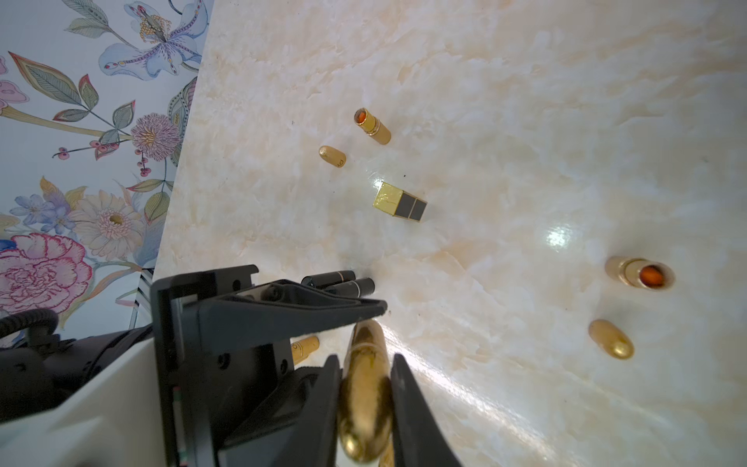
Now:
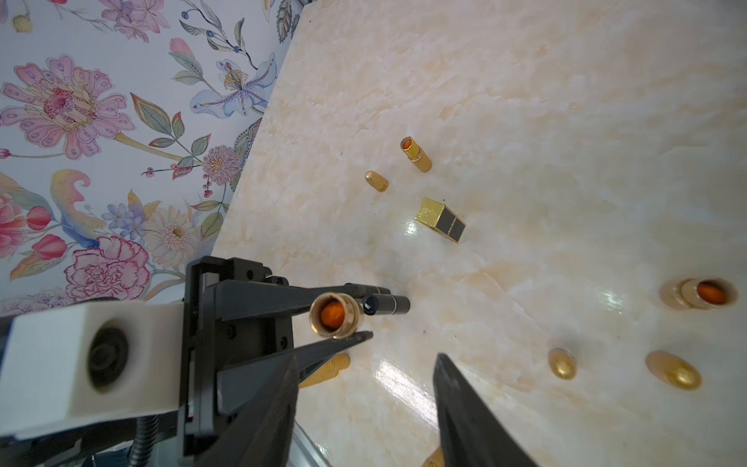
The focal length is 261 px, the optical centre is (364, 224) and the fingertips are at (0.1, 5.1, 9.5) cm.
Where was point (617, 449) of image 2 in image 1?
[559, 405]
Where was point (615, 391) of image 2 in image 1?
[560, 356]
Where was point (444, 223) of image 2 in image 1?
[403, 208]
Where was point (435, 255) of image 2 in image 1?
[397, 234]
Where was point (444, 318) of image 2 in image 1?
[408, 298]
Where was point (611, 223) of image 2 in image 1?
[566, 199]
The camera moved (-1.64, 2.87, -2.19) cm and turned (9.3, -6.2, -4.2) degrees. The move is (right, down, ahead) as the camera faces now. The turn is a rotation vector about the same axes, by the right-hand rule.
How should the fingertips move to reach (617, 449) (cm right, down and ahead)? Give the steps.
Same point in image 1: (559, 405)
Lens distortion: small
With the camera's turn undone = (559, 405) rotated by (-9.3, 6.2, 4.2) degrees = (624, 521)
Parallax in y = 521 − 449 = 72 px
Pixels from centre = 521 − 224 = 297 px
Depth = (focal length × move down − pixels from centre × move ahead) ÷ parallax = (261 × 2.87 − 297 × (-2.19)) ÷ 72 = (749.07 − (-650.43)) ÷ 72 = 1399.5 ÷ 72 = 19.4 cm
Right of the camera ≈ 18.8 cm
Down from the camera ≈ 15.6 cm
From the fingertips = (right, down, depth) − fingertips = (18.8, 15.6, 19.4) − (0.1, 5.1, 9.5) = (18.7, 10.5, 9.9) cm
Between the fingers? no
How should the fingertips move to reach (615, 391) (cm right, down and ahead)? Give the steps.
Same point in image 1: (560, 356)
Lens distortion: small
With the camera's turn undone = (560, 356) rotated by (-9.3, 6.2, 4.2) degrees = (621, 451)
Parallax in y = 451 − 391 = 60 px
Pixels from centre = 451 − 224 = 227 px
Depth = (focal length × move down − pixels from centre × move ahead) ÷ parallax = (261 × 2.87 − 227 × (-2.19)) ÷ 60 = (749.07 − (-497.13)) ÷ 60 = 1246.2 ÷ 60 = 20.8 cm
Right of the camera ≈ 20.0 cm
Down from the camera ≈ 12.5 cm
From the fingertips = (right, down, depth) − fingertips = (20.0, 12.5, 20.8) − (0.1, 5.1, 9.5) = (19.9, 7.4, 11.3) cm
Between the fingers? no
